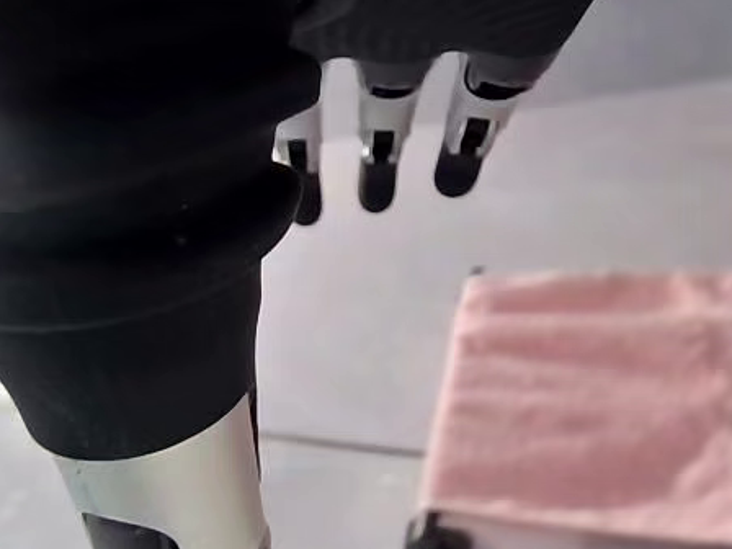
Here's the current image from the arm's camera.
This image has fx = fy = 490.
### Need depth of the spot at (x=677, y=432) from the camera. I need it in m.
roughly 0.44 meters

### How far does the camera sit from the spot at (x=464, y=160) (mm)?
roughly 192 millimeters

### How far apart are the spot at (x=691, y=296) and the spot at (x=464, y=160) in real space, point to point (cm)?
roughly 45 centimeters

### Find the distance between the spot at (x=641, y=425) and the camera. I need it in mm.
roughly 452 millimeters

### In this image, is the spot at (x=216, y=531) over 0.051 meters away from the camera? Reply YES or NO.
YES

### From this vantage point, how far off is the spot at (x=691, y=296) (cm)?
roughly 53 centimeters

